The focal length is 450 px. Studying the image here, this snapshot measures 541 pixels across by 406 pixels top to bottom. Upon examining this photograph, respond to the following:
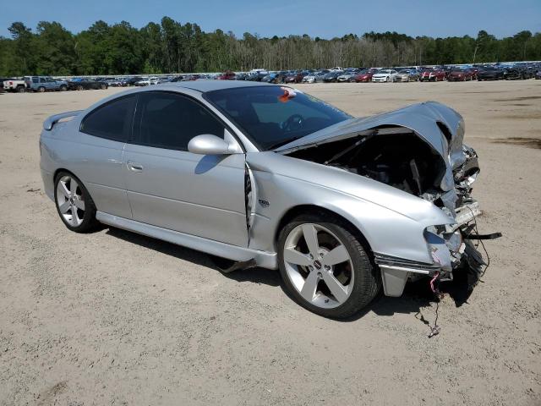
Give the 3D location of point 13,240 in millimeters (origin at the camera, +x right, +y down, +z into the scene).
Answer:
(-2766, 404, 4801)

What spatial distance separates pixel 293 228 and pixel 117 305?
1.49 m

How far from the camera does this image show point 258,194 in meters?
3.25

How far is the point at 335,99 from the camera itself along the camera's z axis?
91.6ft

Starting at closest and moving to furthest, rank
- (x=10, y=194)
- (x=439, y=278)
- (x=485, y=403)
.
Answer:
(x=485, y=403), (x=439, y=278), (x=10, y=194)

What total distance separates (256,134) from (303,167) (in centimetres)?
59

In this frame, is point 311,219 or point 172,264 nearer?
point 311,219

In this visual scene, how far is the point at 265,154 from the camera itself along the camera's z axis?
129 inches

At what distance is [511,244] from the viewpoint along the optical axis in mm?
4227

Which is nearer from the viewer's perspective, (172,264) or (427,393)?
(427,393)

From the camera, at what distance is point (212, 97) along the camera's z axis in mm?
3752

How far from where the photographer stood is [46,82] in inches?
2074

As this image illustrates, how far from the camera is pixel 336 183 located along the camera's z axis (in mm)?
2904

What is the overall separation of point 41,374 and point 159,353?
27.1 inches

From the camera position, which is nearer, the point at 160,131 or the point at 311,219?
the point at 311,219

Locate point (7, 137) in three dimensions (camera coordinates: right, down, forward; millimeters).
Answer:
(-7645, -1902, 12969)

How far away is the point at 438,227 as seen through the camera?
2859mm

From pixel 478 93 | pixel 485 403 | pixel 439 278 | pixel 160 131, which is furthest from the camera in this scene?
pixel 478 93

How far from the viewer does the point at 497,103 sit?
67.9 ft

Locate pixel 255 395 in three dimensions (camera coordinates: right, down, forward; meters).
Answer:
(-0.08, 1.06, 2.46)

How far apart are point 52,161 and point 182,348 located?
3.05 m

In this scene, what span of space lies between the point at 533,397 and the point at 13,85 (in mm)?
58797

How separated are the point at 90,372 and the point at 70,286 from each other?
4.17 feet
